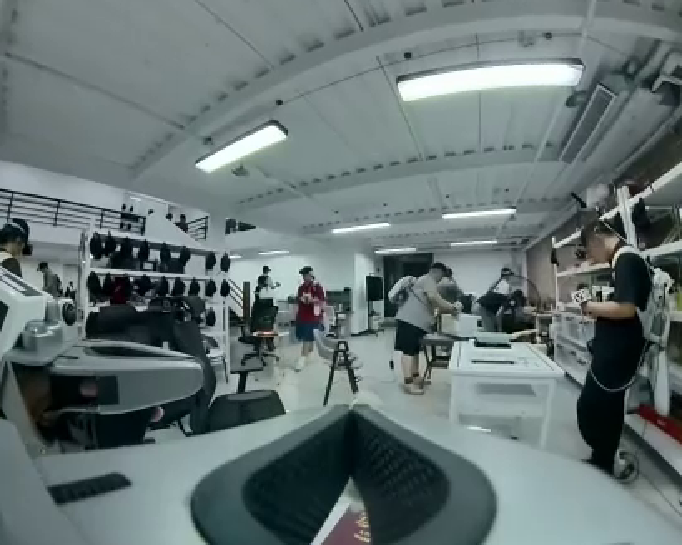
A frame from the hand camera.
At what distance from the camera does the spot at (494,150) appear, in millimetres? 2590 millimetres
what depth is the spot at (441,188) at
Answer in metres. 3.859 metres
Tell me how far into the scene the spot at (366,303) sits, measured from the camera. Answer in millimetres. 5184 millimetres
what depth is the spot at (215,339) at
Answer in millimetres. 3450 millimetres
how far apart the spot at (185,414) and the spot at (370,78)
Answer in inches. 110.2 inches
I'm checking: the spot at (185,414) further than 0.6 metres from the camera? yes
